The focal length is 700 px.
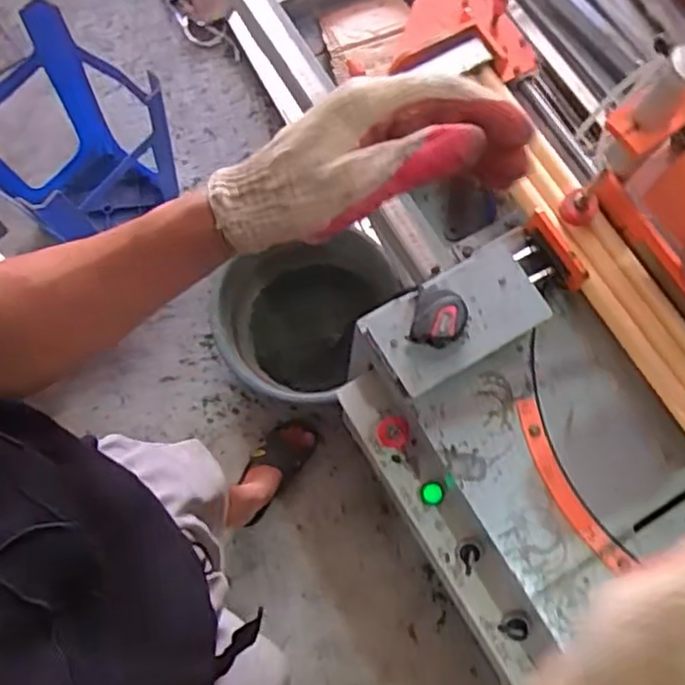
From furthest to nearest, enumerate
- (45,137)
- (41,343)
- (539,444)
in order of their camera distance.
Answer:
(45,137) → (539,444) → (41,343)

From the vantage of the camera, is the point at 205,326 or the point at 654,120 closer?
the point at 654,120

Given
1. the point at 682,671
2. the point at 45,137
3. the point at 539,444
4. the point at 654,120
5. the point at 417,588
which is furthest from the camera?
the point at 45,137

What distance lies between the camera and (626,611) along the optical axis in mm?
196

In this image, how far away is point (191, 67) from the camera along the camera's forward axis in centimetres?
168.3

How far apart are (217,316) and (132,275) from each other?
3.737 feet

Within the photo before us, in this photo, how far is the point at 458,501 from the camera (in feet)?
2.824

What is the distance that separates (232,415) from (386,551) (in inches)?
17.12

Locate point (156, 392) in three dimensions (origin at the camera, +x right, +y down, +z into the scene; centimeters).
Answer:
(-40.0, 10.7, 150.2)

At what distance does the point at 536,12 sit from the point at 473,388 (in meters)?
1.328

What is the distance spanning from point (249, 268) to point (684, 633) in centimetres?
147.3

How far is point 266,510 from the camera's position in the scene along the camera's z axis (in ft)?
4.754

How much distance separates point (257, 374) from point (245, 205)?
3.768ft

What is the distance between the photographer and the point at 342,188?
355mm

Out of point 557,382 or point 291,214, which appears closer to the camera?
point 291,214

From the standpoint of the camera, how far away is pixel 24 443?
1.265 ft

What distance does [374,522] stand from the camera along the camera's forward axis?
4.864 feet

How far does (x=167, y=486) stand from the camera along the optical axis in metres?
0.722

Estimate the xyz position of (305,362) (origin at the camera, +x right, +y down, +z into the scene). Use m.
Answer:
(-0.082, 0.045, 1.551)

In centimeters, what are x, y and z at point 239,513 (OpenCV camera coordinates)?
(-19.1, 31.7, 129.2)

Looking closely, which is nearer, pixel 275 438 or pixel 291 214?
pixel 291 214

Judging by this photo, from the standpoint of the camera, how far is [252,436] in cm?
147.9

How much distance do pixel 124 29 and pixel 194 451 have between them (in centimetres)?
122.7
